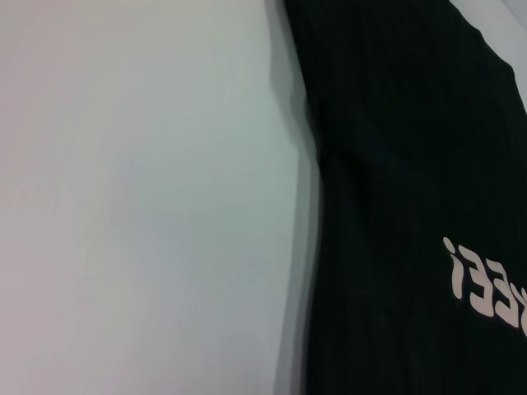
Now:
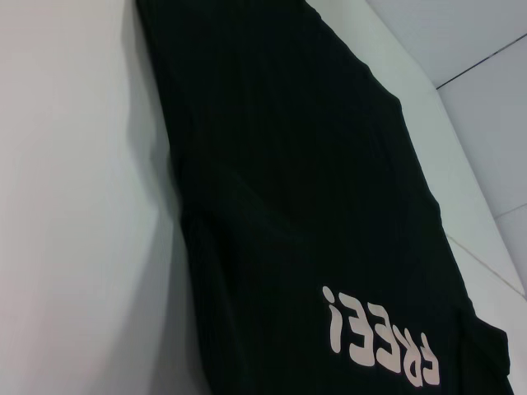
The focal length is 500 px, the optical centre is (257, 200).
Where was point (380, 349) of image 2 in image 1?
[498, 302]
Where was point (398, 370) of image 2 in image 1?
[515, 325]
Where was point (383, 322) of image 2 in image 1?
[501, 278]
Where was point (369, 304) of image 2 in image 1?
[487, 260]
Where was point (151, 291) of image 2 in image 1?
[299, 216]
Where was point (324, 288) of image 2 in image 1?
[445, 239]
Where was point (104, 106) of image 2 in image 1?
[252, 54]
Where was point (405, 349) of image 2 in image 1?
[523, 306]
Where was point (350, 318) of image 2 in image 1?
[470, 268]
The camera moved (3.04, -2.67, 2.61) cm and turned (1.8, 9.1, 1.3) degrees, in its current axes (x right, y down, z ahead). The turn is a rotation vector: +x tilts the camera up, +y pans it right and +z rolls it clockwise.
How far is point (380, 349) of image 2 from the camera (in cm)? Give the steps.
Match in image 1: (498, 302)
Lens distortion: small
With the camera's turn undone = (498, 302) rotated by (-1.8, -9.1, -1.3) degrees = (410, 307)
Disparity in y = 307 − 349 = -42 px
Pixels from centre = 307 − 200 = 107 px
Depth = (focal length × move down − pixels from centre × move ahead) / disparity = (500 × (-2.67) − 107 × 2.61) / (-42) = (-1335 − 279.27) / (-42) = -1614.27 / (-42) = 38.4 cm
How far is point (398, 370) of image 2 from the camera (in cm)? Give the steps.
Match in image 1: (515, 325)
Lens distortion: small
With the camera's turn undone = (515, 325) rotated by (-1.8, -9.1, -1.3) degrees = (426, 328)
Disparity in y = 328 − 370 = -42 px
Pixels from centre = 328 − 200 = 128 px
Depth = (focal length × move down − pixels from centre × move ahead) / disparity = (500 × (-2.67) − 128 × 2.61) / (-42) = (-1335 − 334.08) / (-42) = -1669.08 / (-42) = 39.7 cm
